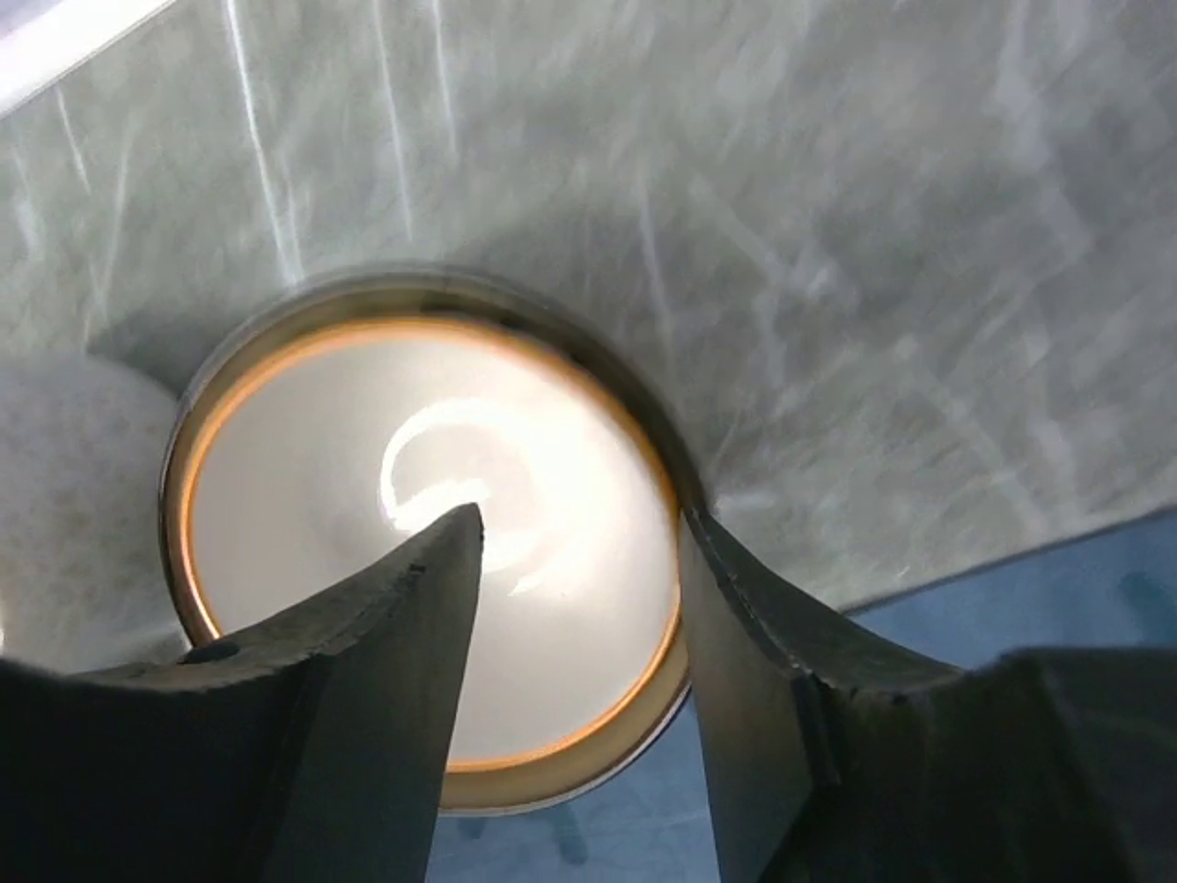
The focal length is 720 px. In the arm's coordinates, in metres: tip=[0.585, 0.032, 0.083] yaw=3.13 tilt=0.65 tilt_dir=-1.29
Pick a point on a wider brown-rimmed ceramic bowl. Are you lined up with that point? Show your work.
Wider brown-rimmed ceramic bowl: pixel (387, 400)
Where the gripper would land, going straight down: (595, 500)
Error right in the picture ≈ -0.047 m
Error up in the picture ≈ 0.022 m
Picture right, in the arm's axes = (cos(yaw), sin(yaw)) = (cos(3.13), sin(3.13)) = (-1.000, 0.012)
Picture up, in the arm's axes = (-sin(yaw), cos(yaw)) = (-0.012, -1.000)
Move = error right × picture right + error up × picture up = -0.047 × (-1.000, 0.012) + 0.022 × (-0.012, -1.000) = (0.047, -0.023) m
Target = tip + move = (0.585, 0.032) + (0.047, -0.023) = (0.632, 0.009) m
Distance to move = √(0.047² + (-0.023)²) = 0.052 m
Lined up (within 0.02 m)? 0.052 ≥ 0.02, so no
